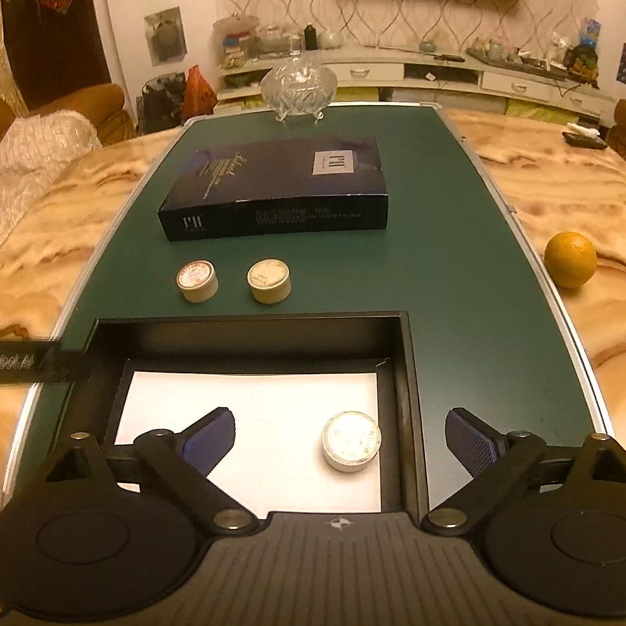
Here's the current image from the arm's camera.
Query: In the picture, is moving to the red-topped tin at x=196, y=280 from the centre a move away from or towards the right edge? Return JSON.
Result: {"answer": "away from"}
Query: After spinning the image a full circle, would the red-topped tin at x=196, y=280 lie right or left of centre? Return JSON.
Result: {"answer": "left"}
